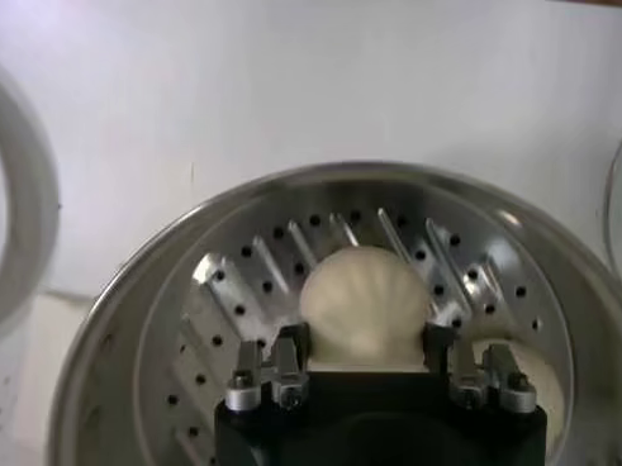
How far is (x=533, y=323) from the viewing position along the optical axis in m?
0.25

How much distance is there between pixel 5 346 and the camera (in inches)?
16.88

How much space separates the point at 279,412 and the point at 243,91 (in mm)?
311

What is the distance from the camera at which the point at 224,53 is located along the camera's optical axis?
382mm

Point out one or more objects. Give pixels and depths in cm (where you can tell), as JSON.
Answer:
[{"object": "steamed baozi", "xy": [364, 307]}, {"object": "steamer", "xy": [179, 343], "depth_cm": 26.1}]

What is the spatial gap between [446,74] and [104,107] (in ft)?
1.03

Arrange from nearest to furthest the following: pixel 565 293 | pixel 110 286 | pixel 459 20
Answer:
1. pixel 110 286
2. pixel 565 293
3. pixel 459 20

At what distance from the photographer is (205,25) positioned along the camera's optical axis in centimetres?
38.0

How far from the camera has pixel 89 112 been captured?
0.40 metres

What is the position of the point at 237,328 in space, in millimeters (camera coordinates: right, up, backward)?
(-46, -61, -267)

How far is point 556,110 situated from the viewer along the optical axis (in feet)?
1.23

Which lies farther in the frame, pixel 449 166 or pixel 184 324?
pixel 449 166

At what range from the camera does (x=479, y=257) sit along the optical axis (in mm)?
248

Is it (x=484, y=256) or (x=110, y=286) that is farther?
(x=484, y=256)

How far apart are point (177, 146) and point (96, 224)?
108 millimetres

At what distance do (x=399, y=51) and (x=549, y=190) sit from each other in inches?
7.68

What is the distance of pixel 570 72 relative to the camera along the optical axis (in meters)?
0.37

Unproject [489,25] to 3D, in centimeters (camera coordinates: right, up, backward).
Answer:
(16.4, 19.0, -36.6)
